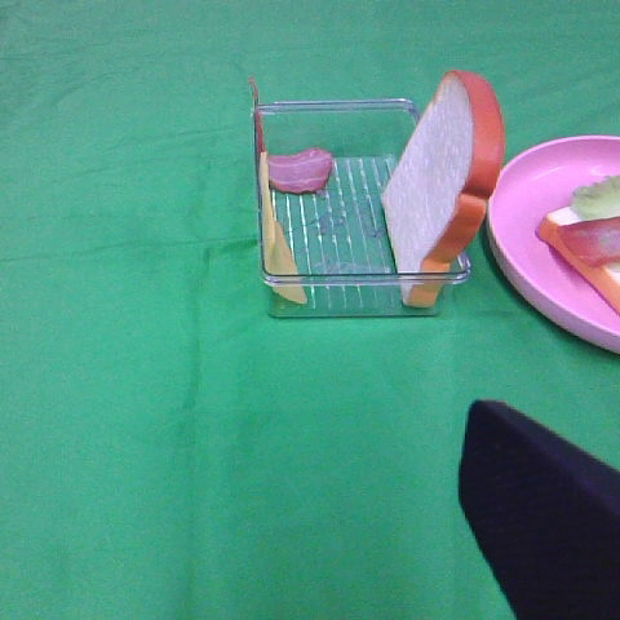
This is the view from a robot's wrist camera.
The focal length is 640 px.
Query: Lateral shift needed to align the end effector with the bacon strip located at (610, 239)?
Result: Close to 26.8 centimetres right.
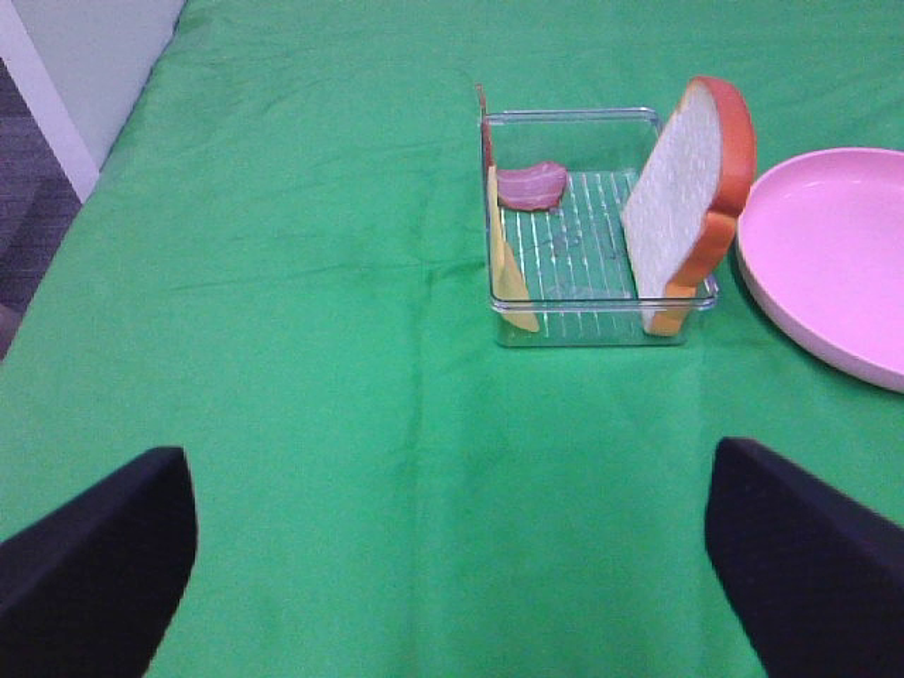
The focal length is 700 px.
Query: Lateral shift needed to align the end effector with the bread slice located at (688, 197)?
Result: Close to 14.0 centimetres right.
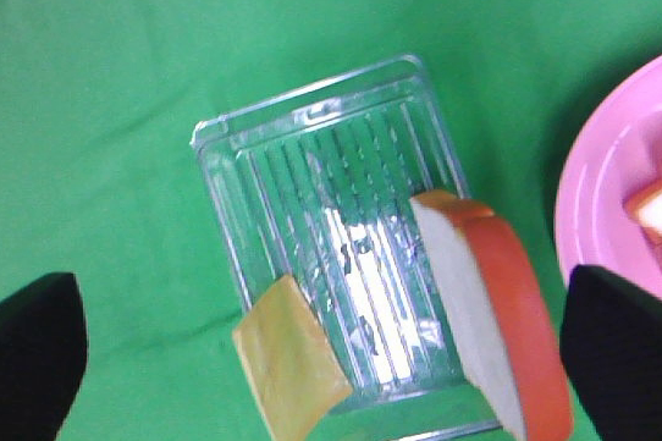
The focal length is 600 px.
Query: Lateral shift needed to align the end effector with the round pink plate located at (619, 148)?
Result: Close to 16.7 centimetres right.
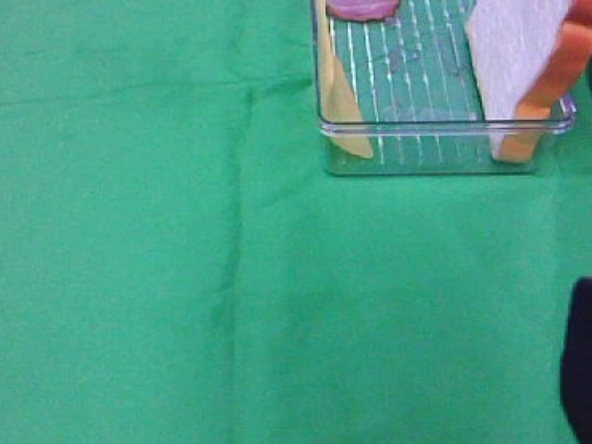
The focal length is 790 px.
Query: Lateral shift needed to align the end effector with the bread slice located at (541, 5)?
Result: Close to 14.0 centimetres right.
